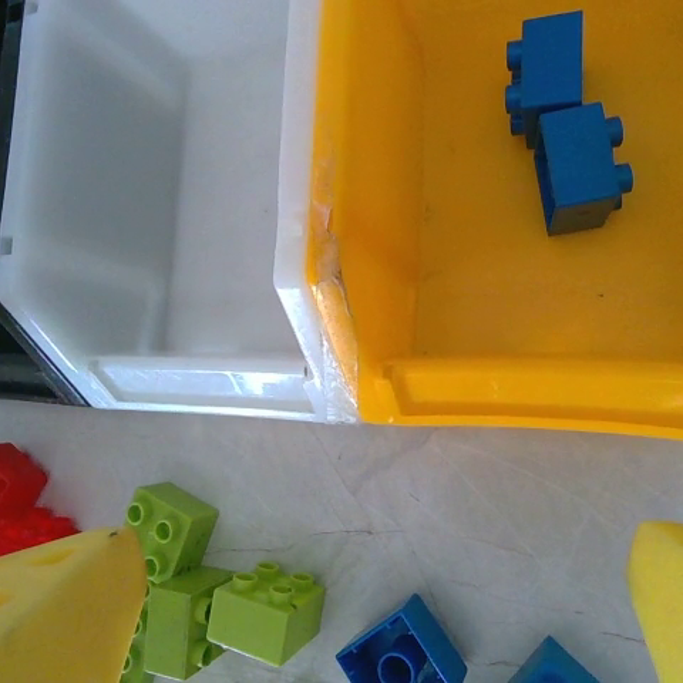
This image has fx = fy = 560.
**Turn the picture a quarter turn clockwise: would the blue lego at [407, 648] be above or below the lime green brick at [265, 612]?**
Below.

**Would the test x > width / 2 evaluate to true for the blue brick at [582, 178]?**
Yes.

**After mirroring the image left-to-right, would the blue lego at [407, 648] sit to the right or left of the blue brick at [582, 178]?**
Right.

